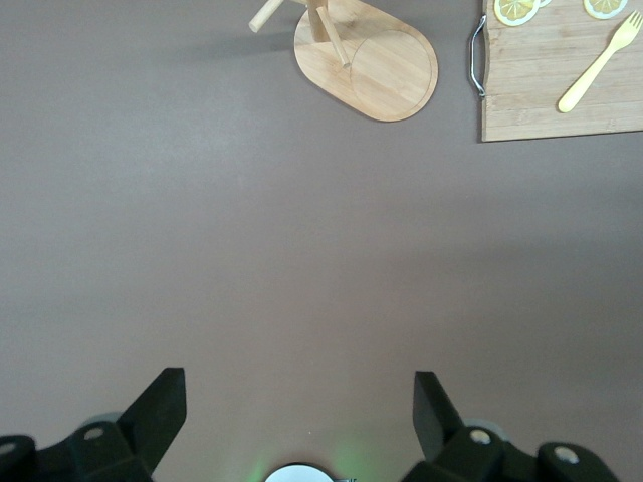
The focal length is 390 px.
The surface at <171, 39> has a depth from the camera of 57 cm.
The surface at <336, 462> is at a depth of 72 cm.
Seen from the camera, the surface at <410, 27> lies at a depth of 56 cm.
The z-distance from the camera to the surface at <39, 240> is 64 cm.
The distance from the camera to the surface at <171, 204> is 62 cm.
